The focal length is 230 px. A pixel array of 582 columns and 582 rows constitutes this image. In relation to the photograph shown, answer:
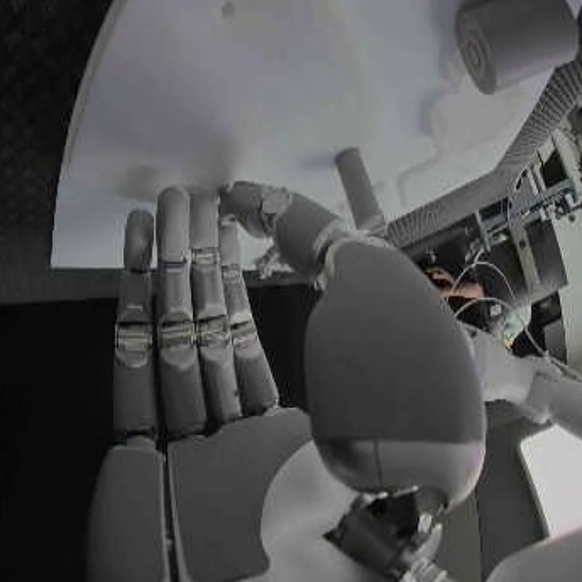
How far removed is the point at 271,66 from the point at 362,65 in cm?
4.0

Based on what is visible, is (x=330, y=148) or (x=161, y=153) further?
(x=330, y=148)

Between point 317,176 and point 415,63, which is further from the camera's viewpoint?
point 317,176

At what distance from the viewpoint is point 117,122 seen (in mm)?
56

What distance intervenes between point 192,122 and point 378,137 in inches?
4.36

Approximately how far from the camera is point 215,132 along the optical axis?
0.080 m

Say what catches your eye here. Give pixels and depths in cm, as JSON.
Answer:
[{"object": "upright peg", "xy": [357, 188], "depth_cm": 11.8}]

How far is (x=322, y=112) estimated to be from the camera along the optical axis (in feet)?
0.292

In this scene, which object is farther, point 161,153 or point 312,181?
point 312,181

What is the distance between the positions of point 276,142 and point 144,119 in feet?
0.193

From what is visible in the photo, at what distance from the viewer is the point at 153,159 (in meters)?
0.079

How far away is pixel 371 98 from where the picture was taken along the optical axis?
0.301 feet

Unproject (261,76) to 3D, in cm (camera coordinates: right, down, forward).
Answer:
(-1.0, -5.9, 6.4)

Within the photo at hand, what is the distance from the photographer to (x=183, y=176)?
9.7 cm

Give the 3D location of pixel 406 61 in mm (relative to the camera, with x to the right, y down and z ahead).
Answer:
(54, -84, 76)

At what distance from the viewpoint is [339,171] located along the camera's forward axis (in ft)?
0.413

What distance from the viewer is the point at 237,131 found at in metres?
0.084
